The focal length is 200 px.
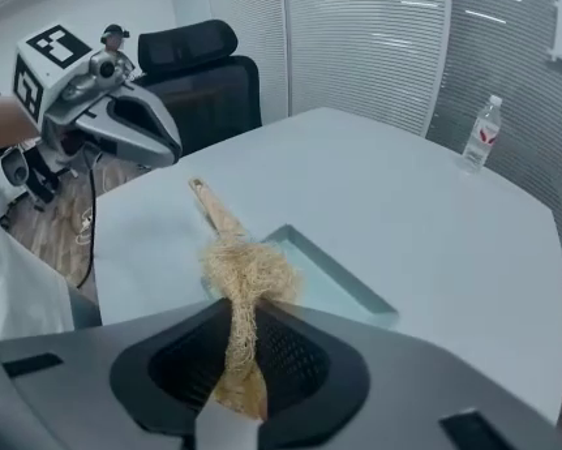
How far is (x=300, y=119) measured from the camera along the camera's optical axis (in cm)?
60.6

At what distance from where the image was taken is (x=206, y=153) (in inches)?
17.72

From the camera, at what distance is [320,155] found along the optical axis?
43.6cm

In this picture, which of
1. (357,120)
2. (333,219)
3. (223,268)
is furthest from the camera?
(357,120)

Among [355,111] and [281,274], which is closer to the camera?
[281,274]

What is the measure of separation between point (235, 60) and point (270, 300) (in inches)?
26.94

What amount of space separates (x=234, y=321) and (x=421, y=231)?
30.7 cm

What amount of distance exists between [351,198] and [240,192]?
196 millimetres

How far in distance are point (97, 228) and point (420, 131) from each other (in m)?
1.314

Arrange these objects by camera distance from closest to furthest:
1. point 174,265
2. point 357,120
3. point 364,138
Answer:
point 174,265
point 364,138
point 357,120

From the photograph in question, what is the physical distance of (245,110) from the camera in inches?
23.78

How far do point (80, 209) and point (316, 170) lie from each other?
6.411 feet

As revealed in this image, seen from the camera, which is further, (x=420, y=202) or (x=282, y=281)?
(x=420, y=202)

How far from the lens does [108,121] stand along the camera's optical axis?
11.7 cm

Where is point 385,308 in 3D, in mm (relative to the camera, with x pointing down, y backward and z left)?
(88, -195, -111)

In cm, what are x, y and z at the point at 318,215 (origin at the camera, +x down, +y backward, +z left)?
(-1.4, -31.3, -6.0)

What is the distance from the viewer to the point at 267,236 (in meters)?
0.262

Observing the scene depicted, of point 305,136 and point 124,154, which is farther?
point 305,136

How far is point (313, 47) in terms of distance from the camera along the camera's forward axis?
3.101ft

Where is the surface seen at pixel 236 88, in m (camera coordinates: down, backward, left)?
(-0.442, -0.540, 0.131)

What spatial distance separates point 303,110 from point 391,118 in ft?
1.996

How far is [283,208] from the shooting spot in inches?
12.74

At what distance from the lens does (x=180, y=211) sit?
12.29 inches
